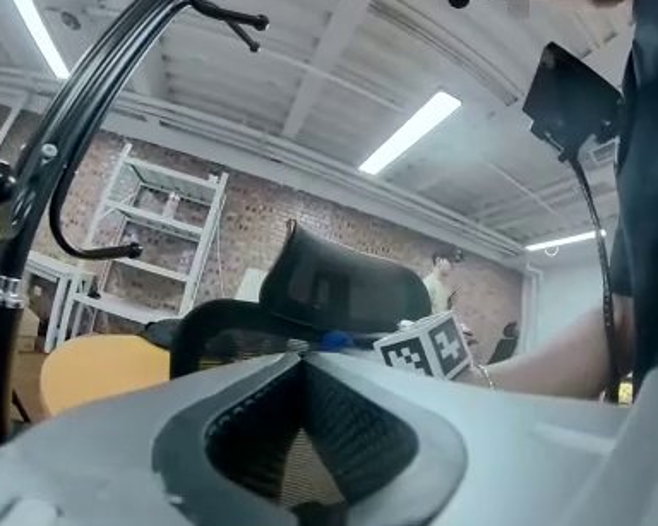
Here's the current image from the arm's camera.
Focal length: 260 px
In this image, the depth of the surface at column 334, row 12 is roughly 3.9 feet.
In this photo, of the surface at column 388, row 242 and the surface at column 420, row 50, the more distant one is the surface at column 388, row 242.
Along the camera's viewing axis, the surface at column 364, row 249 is 11.3 feet out.
